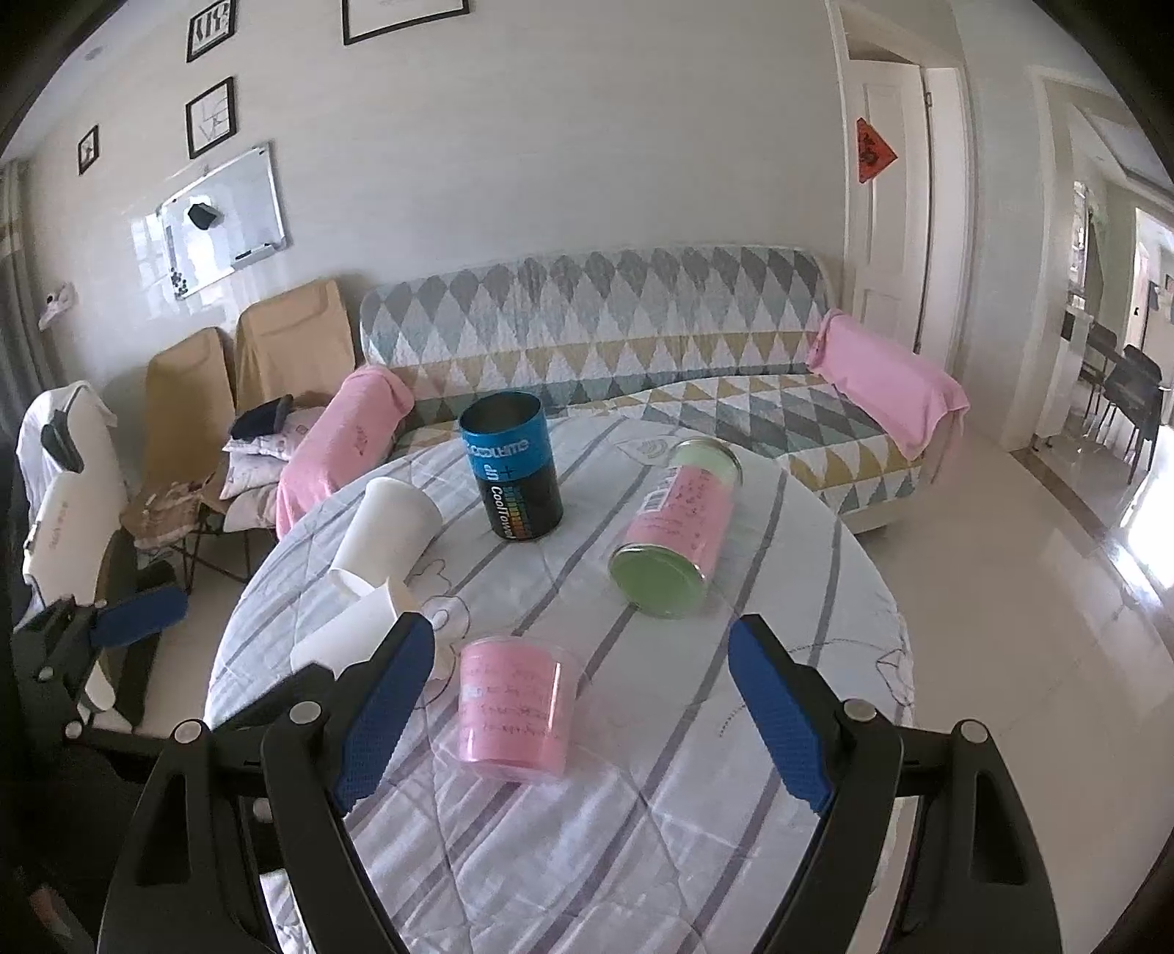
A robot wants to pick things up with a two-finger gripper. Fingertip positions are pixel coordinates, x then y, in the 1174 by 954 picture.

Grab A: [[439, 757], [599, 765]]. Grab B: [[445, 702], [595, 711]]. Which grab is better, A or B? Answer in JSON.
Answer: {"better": "B", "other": "blocked"}

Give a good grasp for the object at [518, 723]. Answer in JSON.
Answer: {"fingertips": [[449, 715], [588, 716]]}

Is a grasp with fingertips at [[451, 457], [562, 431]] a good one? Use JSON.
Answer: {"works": true}

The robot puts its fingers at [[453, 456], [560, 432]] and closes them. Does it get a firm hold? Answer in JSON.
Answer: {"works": true}

